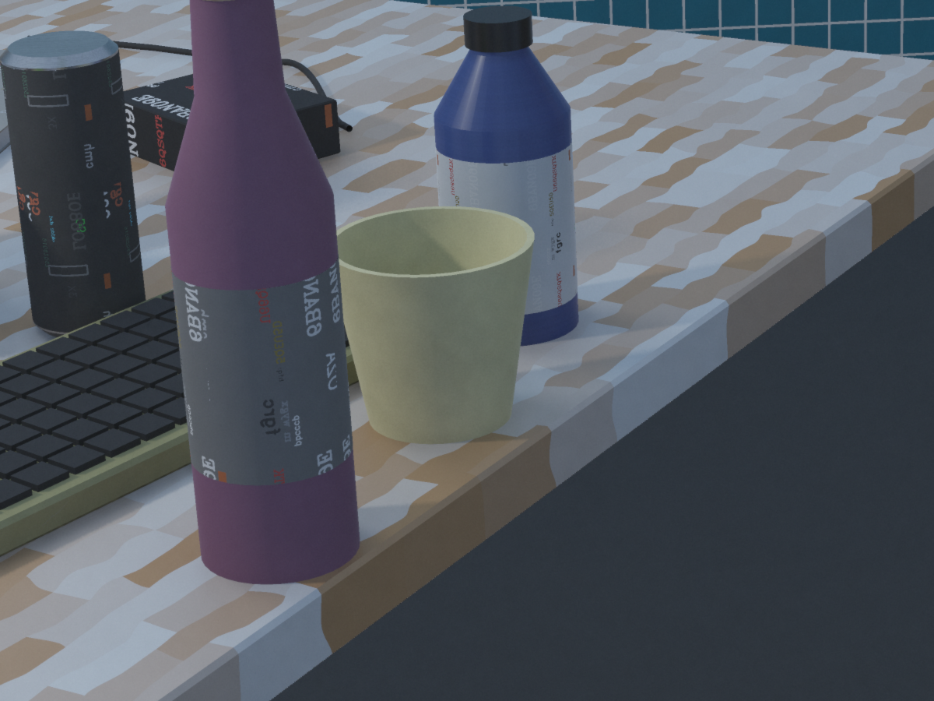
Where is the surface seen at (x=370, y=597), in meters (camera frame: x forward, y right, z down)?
(0.934, -0.036, 0.093)

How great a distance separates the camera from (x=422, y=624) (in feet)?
7.663

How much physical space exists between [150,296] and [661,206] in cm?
27.0

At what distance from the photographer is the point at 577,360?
1094 mm

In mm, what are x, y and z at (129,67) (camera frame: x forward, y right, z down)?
(1584, -214, -180)

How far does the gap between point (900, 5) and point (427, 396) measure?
8.269 feet

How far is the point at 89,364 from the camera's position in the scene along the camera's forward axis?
3.524 ft

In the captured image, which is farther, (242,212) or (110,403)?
(110,403)

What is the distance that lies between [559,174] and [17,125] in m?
0.243

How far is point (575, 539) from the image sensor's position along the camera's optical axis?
2483 millimetres

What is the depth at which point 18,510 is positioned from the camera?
37.33 inches

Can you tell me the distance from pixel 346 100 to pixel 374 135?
0.256 ft

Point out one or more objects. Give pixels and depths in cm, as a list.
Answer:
- cup [436, 324]: 98.9 cm

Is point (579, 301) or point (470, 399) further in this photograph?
point (579, 301)

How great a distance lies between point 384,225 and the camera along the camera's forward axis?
1.051m

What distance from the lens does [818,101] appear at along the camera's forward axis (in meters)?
1.436

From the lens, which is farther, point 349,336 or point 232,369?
point 349,336

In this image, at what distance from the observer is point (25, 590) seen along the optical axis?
91.7 centimetres
